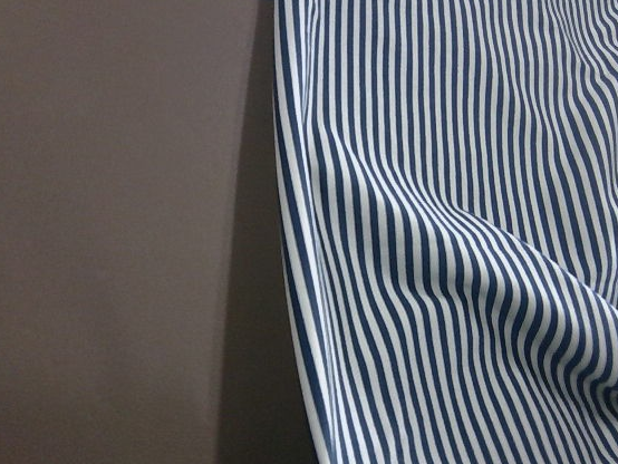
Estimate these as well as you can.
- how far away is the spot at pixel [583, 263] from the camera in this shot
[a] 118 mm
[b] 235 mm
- b
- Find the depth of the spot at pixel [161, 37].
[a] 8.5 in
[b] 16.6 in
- a
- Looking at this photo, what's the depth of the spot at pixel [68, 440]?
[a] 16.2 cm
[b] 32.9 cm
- a
